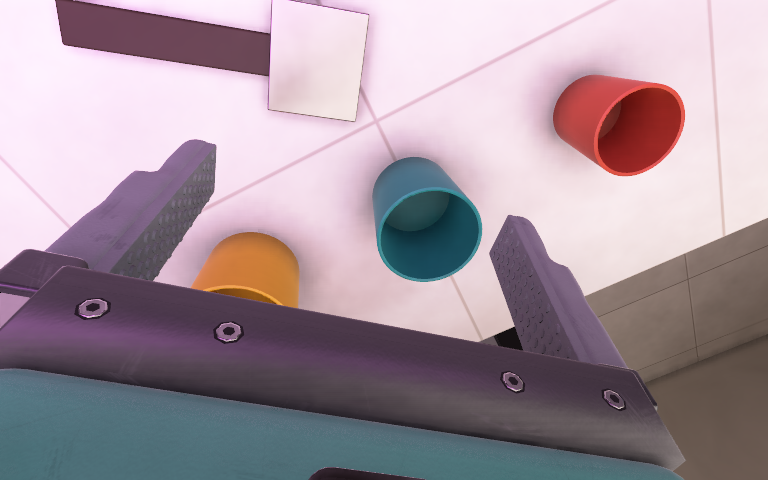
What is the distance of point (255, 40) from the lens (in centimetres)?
33.4

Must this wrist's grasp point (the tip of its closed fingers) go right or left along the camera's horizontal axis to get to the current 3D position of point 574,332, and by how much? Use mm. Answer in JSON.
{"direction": "right", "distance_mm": 60}

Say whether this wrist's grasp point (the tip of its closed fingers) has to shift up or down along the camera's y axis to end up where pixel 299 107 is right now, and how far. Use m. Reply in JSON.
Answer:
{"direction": "up", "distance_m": 0.098}

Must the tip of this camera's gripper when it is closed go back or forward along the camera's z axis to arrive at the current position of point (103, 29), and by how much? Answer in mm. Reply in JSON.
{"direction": "forward", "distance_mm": 156}

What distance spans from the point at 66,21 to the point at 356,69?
0.216 meters

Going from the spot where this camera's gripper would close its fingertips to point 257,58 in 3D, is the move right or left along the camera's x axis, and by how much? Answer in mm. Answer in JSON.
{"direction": "left", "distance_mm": 94}

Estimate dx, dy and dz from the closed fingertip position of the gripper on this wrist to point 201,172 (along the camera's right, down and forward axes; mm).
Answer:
(-52, -8, -25)

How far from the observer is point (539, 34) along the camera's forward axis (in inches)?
14.28

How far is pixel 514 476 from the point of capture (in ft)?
0.201

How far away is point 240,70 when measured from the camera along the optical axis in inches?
13.53

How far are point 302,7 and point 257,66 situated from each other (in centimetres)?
5.8

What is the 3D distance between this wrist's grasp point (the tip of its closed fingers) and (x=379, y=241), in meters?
0.175

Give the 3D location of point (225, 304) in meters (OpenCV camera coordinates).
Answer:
(-0.028, 0.011, 0.074)

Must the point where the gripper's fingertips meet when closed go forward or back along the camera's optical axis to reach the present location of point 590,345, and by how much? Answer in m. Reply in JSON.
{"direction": "back", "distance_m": 0.052}

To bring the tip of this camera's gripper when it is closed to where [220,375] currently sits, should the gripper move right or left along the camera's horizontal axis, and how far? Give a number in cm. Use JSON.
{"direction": "left", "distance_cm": 1.7}

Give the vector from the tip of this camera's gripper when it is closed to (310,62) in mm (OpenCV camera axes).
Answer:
(-52, -129, 180)

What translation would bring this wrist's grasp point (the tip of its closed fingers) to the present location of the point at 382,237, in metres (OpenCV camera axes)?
(0.006, 0.012, 0.211)

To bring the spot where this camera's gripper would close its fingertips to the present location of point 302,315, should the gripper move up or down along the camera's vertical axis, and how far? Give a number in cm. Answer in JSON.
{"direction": "down", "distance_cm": 2.8}

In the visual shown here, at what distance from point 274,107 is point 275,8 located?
74mm

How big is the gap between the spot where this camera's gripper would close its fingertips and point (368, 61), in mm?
237
